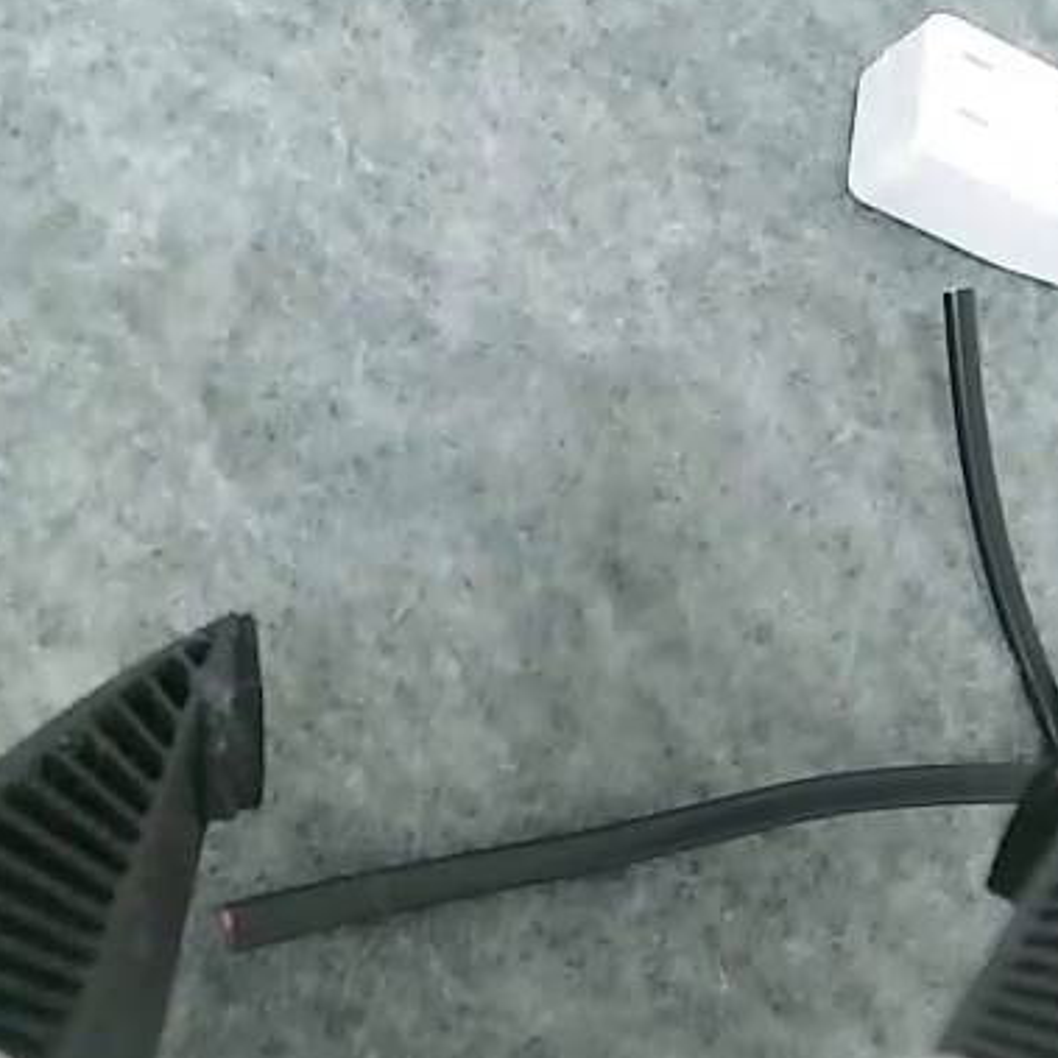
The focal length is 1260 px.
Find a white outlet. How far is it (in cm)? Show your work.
Location: (1000, 149)
Edge pixels: (962, 248), (1052, 68)
Apparent size = sqrt((1052 - 962)^2 + (248 - 68)^2) = 201 px
Real size ≈ 3.3 cm
Depth = focal length * real size / apparent size = 1260 * 3.3 / 201 = 20.7 cm
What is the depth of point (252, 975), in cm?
14.6
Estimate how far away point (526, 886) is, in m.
0.158
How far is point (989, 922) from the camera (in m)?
0.177
